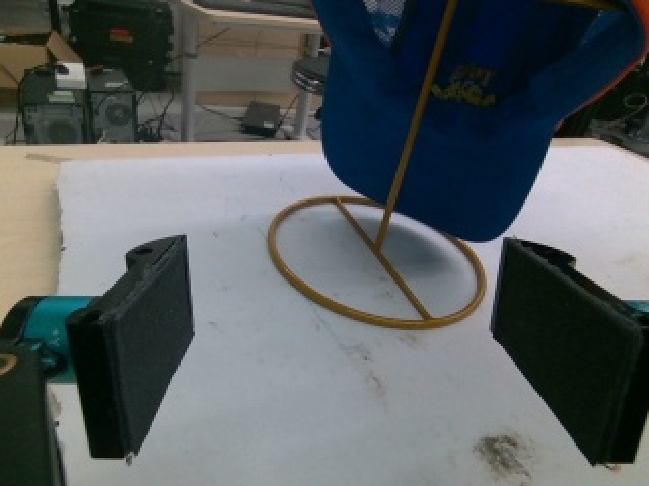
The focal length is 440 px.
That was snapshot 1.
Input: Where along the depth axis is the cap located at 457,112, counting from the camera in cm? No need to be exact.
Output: 31cm
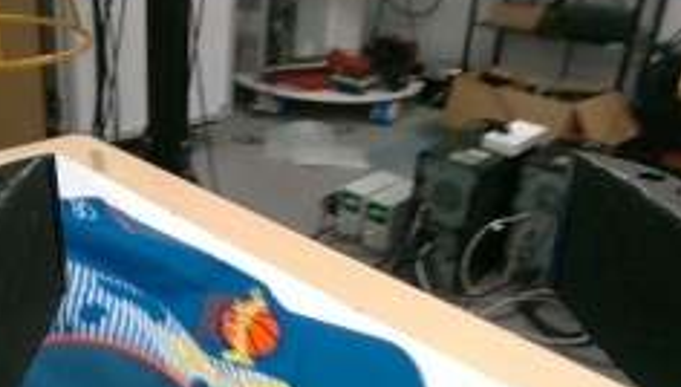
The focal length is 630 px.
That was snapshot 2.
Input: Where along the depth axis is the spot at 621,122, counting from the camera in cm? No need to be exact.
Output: 267cm
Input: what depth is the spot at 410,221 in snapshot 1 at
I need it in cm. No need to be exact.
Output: 39cm
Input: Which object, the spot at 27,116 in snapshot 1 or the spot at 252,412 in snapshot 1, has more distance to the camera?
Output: the spot at 27,116 in snapshot 1
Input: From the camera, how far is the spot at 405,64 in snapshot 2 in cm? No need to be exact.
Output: 342cm
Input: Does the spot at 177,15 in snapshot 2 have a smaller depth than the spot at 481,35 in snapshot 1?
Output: nope
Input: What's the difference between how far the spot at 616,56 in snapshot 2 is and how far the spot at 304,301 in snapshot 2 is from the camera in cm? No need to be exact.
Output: 272cm
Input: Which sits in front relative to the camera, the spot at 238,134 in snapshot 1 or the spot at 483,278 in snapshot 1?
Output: the spot at 483,278 in snapshot 1
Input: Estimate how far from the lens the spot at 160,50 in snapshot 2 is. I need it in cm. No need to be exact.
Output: 145cm
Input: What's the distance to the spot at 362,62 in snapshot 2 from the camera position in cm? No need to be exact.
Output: 310cm
